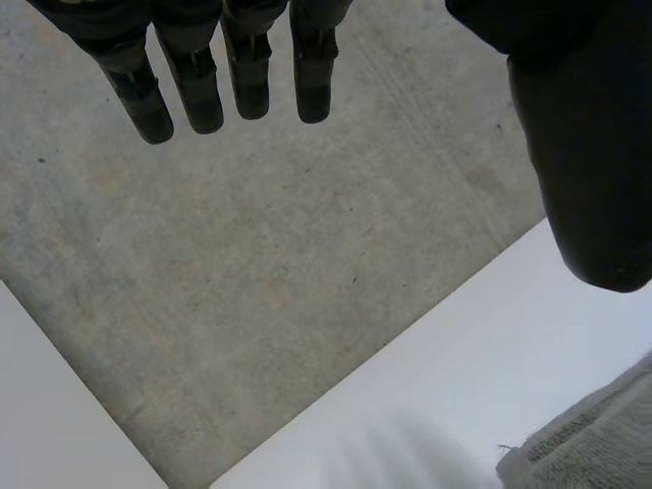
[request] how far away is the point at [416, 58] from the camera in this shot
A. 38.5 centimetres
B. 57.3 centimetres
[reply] B
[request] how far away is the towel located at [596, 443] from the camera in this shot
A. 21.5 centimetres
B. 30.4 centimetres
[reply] A
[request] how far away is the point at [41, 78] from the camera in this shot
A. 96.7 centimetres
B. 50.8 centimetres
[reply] B
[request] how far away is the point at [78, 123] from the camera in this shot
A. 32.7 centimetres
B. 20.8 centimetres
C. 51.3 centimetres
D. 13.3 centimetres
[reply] C
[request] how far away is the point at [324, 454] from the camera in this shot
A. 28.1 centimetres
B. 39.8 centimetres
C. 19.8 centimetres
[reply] B
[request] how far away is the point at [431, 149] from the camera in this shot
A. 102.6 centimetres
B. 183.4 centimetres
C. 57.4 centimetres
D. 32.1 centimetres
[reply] C
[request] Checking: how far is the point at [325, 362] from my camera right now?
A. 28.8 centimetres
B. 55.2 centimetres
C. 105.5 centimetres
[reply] B
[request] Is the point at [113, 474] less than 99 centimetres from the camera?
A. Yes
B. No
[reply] A
